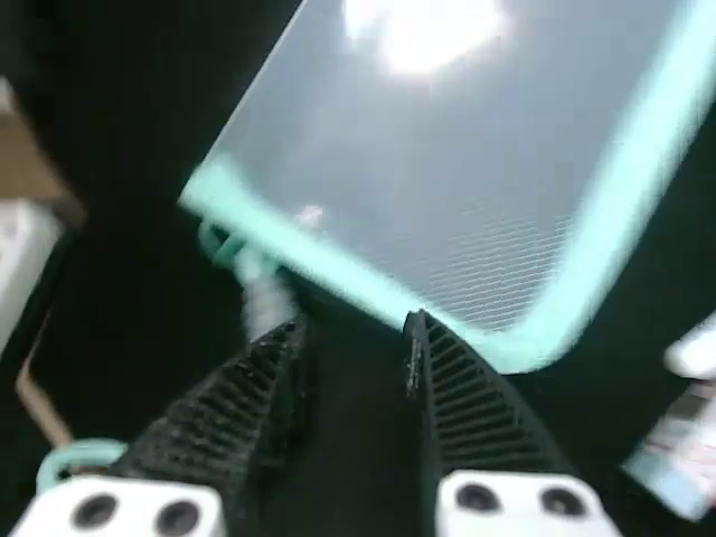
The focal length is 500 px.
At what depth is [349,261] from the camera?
0.163 m

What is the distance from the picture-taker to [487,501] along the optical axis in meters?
0.077

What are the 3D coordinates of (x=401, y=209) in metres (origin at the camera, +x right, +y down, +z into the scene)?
(0.011, -0.019, 0.164)

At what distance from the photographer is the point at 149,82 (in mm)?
170

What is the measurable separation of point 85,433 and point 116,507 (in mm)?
107

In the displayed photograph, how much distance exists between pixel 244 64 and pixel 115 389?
0.376ft

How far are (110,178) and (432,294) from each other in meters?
0.113

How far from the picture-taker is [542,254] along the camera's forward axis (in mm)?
163

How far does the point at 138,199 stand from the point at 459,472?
5.37 inches

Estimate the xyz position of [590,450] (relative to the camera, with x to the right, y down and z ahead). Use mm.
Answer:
(70, 58, 161)

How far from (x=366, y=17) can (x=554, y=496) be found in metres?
0.151

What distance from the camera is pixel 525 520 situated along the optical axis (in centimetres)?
7.2

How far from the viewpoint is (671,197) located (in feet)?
0.542

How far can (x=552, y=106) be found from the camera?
0.541ft

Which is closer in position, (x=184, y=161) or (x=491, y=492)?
(x=491, y=492)

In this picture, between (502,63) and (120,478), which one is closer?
(120,478)

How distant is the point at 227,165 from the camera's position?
0.166 meters

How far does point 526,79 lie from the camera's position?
0.165m

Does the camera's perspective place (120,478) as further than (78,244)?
No

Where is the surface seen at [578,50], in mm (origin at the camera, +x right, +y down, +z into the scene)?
(69, -71, 166)
